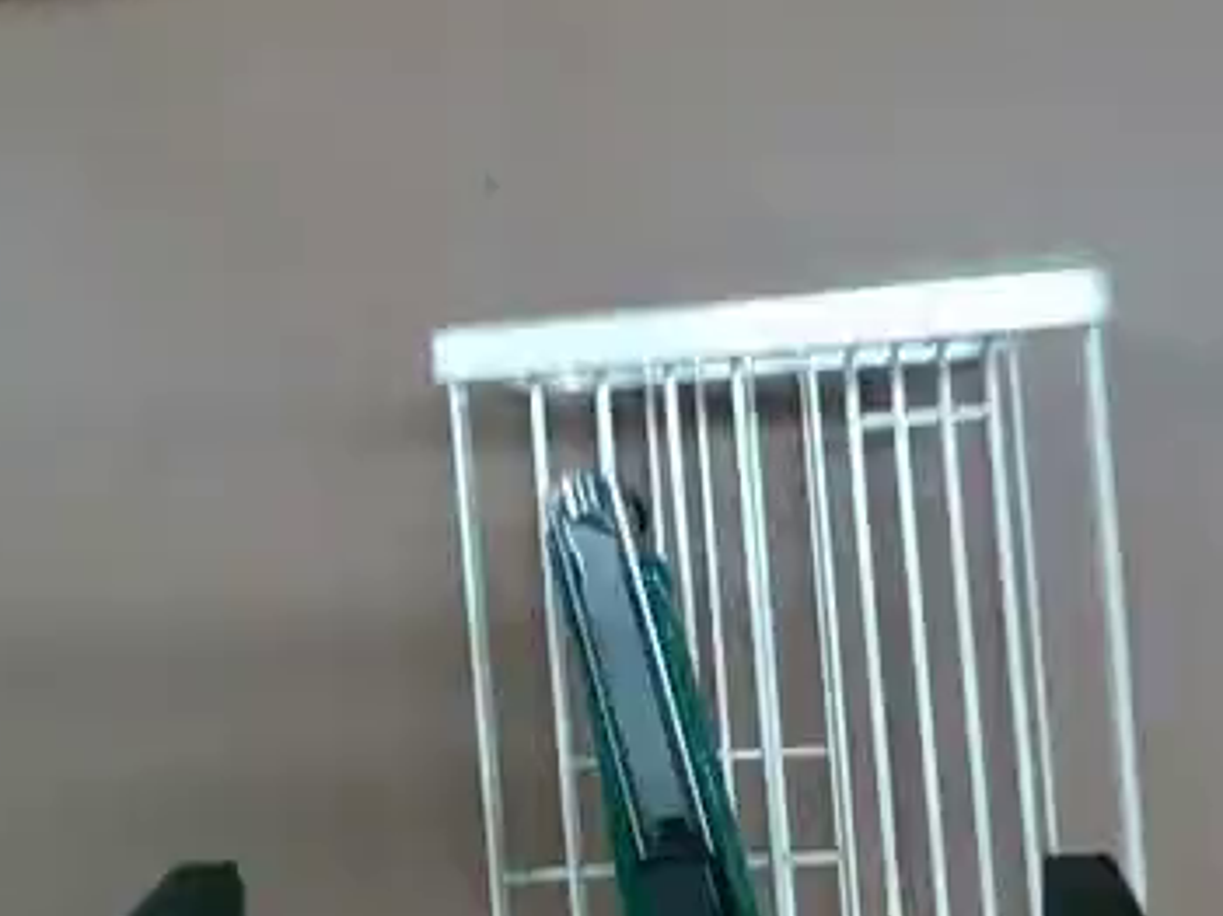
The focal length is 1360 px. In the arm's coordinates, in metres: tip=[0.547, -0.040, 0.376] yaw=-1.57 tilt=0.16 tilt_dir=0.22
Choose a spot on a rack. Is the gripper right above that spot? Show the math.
Rack: pixel (784, 337)
Spot straight below the gripper: (747, 571)
Gap right in the image: about 0.015 m
Gap up in the image: about 0.075 m
Image right, in the arm's axes = (cos(yaw), sin(yaw)) = (cos(-1.57), sin(-1.57)) = (0.001, -1.000)
Image up, in the arm's axes = (-sin(yaw), cos(yaw)) = (1.000, 0.001)
Move = gap right * image right + gap up * image up = 0.015 * (0.001, -1.000) + 0.075 * (1.000, 0.001) = (0.075, -0.015) m
New position = tip + move = (0.547, -0.040) + (0.075, -0.015) = (0.622, -0.055) m
Distance to move = sqrt(0.075^2 + (-0.015)^2) = 0.076 m
Lined up (within 0.02 m)? 0.076 >= 0.02, so no
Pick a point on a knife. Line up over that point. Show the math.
Knife: pixel (655, 777)
Spot straight below the gripper: (747, 571)
Gap right in the image: about -0.027 m
Gap up in the image: about -0.056 m
Image right, in the arm's axes = (cos(yaw), sin(yaw)) = (cos(-1.57), sin(-1.57)) = (0.001, -1.000)
Image up, in the arm's axes = (-sin(yaw), cos(yaw)) = (1.000, 0.001)
Move = gap right * image right + gap up * image up = -0.027 * (0.001, -1.000) + (-0.056) * (1.000, 0.001) = (-0.056, 0.027) m
New position = tip + move = (0.547, -0.040) + (-0.056, 0.027) = (0.491, -0.013) m
Distance to move = sqrt((-0.056)^2 + 0.027^2) = 0.062 m
Lined up already (within 0.02 m)? 0.062 >= 0.02, so no
